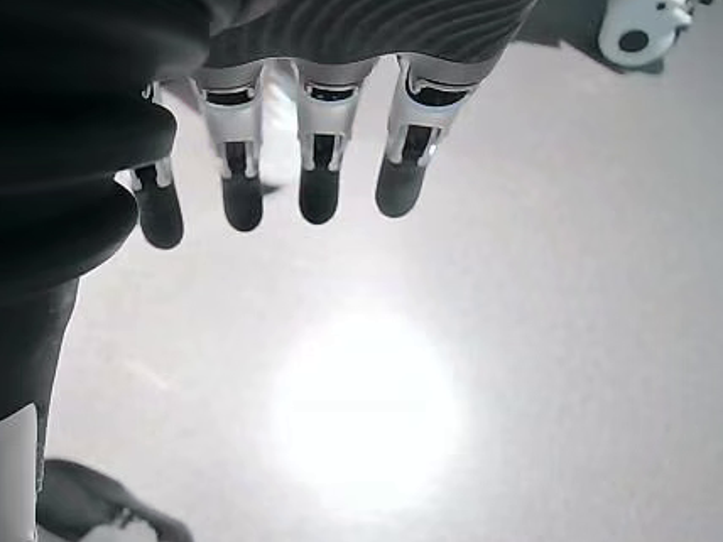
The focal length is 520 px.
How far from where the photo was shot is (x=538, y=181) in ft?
2.481

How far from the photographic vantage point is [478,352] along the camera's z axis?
2.108 feet

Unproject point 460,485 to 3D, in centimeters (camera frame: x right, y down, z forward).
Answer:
(10.7, 23.8, 58.3)

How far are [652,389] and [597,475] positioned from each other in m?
0.136

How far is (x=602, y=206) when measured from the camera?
0.770 meters

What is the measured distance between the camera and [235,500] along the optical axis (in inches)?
20.17

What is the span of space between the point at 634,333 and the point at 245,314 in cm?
48.9

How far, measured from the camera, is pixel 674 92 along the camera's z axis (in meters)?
0.896

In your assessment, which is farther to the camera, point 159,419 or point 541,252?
point 541,252

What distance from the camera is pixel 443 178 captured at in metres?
0.716

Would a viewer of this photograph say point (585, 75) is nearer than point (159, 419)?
No

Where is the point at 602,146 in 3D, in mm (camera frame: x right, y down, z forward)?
(338, -176, 812)

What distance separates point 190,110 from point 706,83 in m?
0.810

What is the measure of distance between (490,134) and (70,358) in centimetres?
61.5

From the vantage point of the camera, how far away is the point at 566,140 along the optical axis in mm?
798

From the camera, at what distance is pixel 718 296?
76.6 centimetres

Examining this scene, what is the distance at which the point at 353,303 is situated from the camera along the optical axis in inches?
24.43

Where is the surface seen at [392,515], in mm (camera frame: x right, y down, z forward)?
(32, 263, 552)

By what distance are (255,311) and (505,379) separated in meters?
0.306

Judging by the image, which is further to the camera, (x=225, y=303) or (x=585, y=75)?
(x=585, y=75)

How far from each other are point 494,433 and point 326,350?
0.698ft
